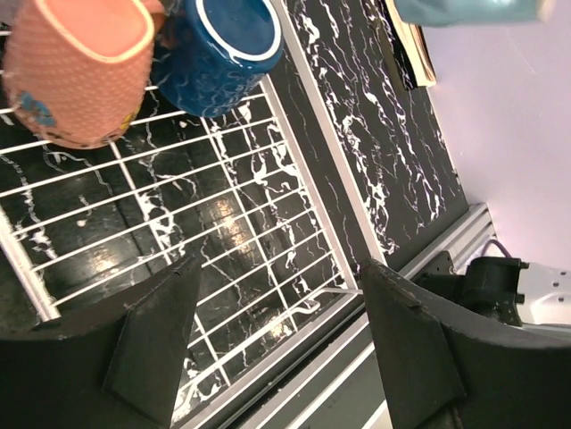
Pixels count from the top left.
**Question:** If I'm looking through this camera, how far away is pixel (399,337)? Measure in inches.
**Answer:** around 4.0 inches

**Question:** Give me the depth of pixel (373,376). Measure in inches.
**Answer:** around 18.3 inches

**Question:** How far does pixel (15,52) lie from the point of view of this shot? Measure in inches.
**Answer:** around 7.2 inches

